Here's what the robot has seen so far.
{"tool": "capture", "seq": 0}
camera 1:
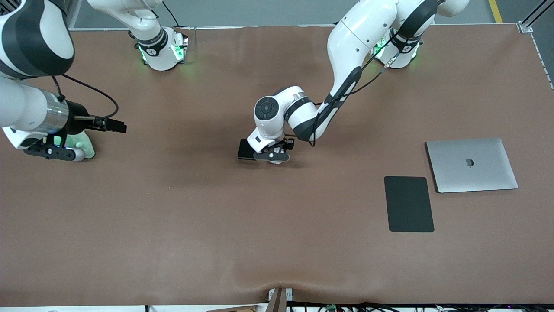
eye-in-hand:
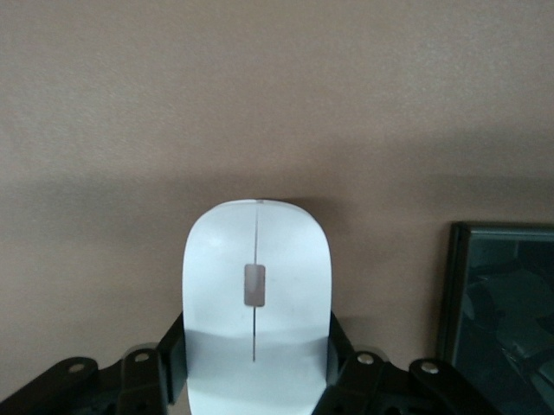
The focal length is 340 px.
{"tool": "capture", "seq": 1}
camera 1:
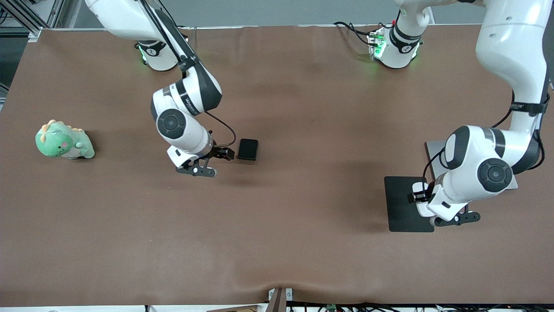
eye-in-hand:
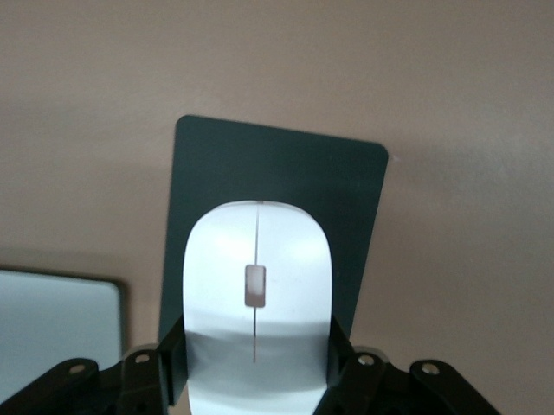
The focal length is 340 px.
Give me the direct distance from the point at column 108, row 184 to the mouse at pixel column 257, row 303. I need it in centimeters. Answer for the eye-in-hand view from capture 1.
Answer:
Somewhere around 20.4 centimeters.
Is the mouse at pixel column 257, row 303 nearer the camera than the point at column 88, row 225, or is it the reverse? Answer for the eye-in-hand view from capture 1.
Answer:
the mouse at pixel column 257, row 303
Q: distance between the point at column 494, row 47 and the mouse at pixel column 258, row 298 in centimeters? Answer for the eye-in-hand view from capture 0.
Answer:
Somewhere around 13.1 centimeters.
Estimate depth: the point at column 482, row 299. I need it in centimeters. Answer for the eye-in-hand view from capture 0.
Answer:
That's 13.3 centimeters.
